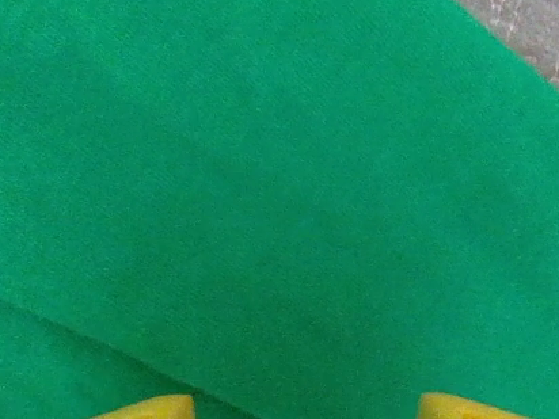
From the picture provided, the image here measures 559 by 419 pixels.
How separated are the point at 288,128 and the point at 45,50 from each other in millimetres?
42

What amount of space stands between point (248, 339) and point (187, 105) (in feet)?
0.150

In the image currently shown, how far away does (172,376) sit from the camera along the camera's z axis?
0.334 ft

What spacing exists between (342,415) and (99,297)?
0.183 ft

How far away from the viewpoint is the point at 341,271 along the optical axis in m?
0.105

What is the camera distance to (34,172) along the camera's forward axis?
89mm

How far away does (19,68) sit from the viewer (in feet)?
0.281

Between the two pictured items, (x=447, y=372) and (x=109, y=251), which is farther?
(x=447, y=372)

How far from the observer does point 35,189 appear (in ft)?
0.295

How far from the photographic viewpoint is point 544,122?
4.22 inches

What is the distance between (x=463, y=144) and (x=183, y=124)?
5.5 centimetres

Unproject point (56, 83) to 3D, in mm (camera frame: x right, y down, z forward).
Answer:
(-36, -20, 87)

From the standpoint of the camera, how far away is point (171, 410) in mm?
82

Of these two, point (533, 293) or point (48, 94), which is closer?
point (48, 94)

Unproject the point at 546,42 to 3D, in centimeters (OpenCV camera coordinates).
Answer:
(5.4, -3.4, 10.6)

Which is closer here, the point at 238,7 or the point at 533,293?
the point at 238,7

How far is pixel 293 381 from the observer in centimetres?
10.7

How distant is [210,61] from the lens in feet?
0.301

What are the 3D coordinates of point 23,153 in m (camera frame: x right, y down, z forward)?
(-0.042, -0.009, 0.088)

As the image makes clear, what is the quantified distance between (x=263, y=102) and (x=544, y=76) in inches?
2.34
